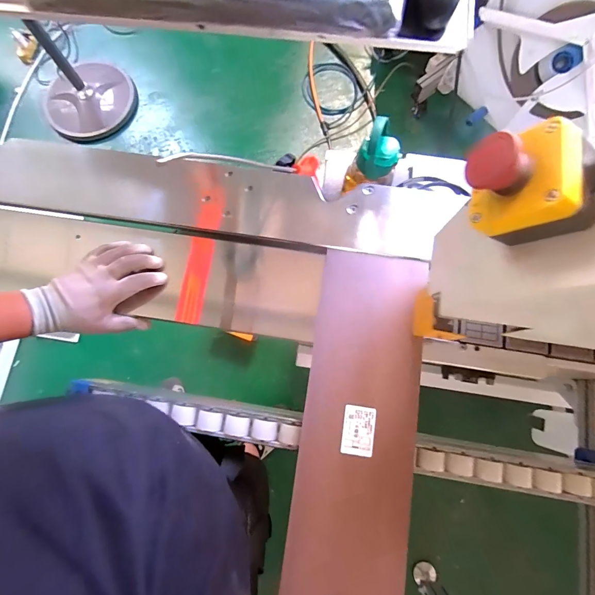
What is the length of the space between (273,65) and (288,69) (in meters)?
0.077

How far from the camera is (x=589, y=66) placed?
114.5 cm

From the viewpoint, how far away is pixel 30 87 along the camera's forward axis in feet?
6.307

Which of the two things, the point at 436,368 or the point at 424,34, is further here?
the point at 436,368

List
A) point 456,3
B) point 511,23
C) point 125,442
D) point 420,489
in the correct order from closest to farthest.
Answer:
point 125,442 → point 456,3 → point 511,23 → point 420,489

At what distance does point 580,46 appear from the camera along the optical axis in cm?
112.4

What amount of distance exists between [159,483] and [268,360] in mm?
1153

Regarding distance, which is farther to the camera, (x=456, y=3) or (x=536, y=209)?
(x=456, y=3)

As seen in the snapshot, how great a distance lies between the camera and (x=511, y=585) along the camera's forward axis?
3.836ft

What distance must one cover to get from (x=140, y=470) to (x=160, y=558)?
7.1cm

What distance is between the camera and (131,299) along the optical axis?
0.526 meters

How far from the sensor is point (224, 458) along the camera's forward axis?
489 mm

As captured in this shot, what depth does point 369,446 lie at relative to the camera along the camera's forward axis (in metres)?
0.450

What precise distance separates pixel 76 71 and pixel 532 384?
91.51 inches

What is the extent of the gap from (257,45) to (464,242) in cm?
174.2

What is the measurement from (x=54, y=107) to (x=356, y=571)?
2608 mm

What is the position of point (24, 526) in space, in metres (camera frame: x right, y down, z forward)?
(-0.162, 0.135, 0.205)

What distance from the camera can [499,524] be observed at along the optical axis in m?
1.361

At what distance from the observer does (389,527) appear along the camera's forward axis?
42.9cm

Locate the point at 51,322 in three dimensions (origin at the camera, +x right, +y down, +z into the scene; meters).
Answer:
(-0.337, 0.034, 0.476)

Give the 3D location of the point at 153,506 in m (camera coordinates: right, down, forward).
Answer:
(-0.127, 0.185, 0.306)

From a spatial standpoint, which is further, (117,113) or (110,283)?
(117,113)

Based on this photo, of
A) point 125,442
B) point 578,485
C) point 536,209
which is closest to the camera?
point 536,209
